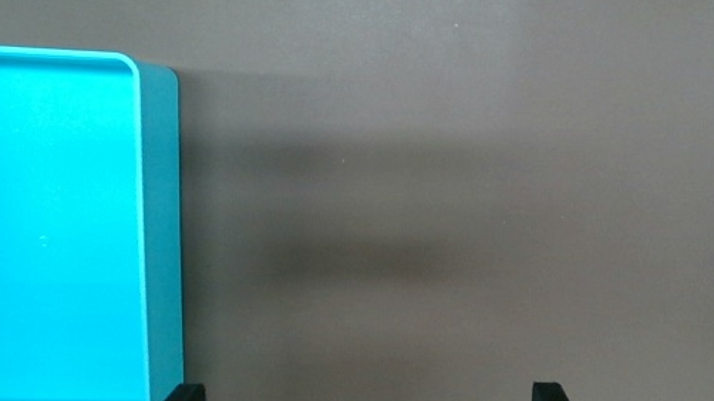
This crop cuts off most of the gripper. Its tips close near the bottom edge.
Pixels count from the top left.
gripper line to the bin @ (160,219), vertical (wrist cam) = Up 0.6 inches
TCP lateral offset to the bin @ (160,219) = Left 6.8 inches
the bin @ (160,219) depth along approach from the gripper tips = 9.6 inches
